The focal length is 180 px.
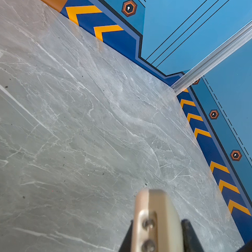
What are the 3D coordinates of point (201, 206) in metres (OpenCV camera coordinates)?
(0.215, 0.217, 0.470)

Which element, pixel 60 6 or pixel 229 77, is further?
pixel 229 77

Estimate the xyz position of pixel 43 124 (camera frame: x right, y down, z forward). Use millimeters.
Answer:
(-113, -2, 278)

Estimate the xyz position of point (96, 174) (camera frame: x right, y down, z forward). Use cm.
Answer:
(-4.4, 7.2, 29.3)

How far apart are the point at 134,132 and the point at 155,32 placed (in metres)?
0.38

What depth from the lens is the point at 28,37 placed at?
1.144 ft

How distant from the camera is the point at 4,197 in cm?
20.7

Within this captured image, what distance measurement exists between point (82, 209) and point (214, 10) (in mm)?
702

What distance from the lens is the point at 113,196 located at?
29.2 cm

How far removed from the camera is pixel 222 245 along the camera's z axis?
448mm

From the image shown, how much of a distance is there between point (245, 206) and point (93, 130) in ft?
2.21

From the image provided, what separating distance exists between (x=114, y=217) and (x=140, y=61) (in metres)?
0.57

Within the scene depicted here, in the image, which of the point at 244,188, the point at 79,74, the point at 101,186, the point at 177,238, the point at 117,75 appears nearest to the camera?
the point at 177,238

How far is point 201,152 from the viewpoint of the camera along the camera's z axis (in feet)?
2.25

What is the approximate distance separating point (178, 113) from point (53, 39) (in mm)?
499

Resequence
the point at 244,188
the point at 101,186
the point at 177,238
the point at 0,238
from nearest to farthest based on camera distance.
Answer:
1. the point at 177,238
2. the point at 0,238
3. the point at 101,186
4. the point at 244,188

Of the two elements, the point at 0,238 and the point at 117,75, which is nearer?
the point at 0,238

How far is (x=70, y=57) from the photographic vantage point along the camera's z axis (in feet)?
1.31

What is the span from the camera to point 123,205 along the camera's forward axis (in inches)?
11.69

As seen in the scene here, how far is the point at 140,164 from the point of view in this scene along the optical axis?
37.9cm

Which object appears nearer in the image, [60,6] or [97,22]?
[60,6]

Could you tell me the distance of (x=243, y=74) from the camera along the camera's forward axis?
685 mm

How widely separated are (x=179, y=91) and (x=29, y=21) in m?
0.68
